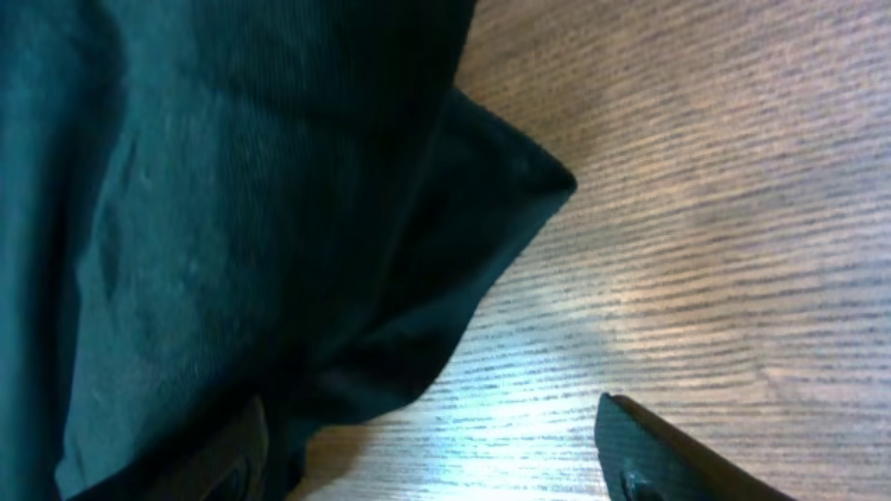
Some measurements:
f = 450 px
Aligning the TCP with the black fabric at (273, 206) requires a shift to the left.
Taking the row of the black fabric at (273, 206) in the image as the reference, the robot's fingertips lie below it.
